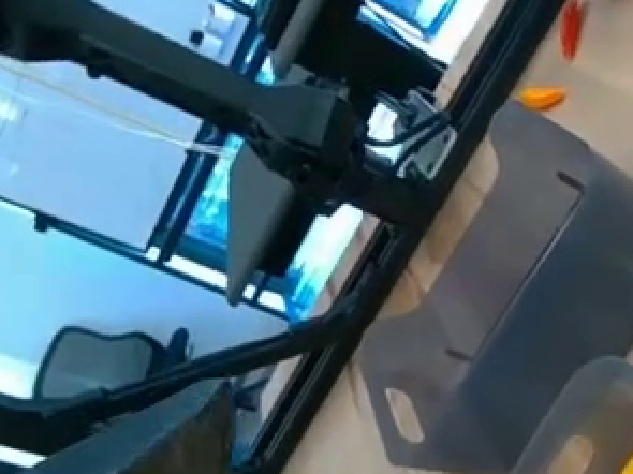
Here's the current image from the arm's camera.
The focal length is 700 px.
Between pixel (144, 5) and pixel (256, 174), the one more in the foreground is pixel (256, 174).
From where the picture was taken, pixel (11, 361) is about 3.85 m away.
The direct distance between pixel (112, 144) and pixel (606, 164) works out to 3.13 m.
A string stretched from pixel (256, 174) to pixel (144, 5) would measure 2.10 m.
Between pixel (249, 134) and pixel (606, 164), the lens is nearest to pixel (606, 164).
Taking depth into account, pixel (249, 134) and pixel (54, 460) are 0.55 m apart.
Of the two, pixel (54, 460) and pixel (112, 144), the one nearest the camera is pixel (54, 460).
